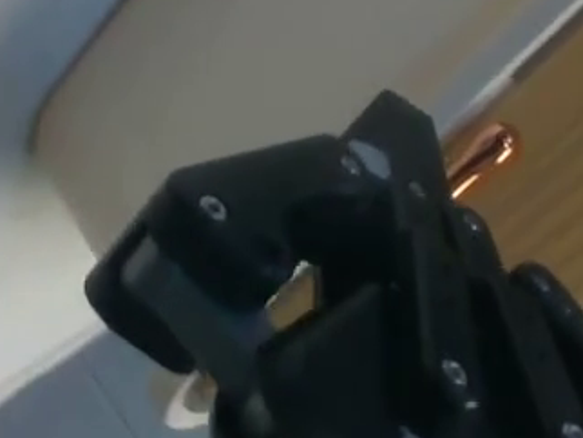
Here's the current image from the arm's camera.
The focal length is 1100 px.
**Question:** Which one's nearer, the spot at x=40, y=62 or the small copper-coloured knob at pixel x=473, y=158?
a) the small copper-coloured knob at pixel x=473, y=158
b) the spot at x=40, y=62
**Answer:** a

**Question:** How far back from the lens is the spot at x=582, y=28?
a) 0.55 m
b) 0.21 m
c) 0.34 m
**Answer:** c

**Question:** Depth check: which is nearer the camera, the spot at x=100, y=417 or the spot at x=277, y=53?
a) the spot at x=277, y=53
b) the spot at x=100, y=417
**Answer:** a

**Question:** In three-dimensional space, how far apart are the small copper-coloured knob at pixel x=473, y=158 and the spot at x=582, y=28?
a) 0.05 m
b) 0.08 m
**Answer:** a

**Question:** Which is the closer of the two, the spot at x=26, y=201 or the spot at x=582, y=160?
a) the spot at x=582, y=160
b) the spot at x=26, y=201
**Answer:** a

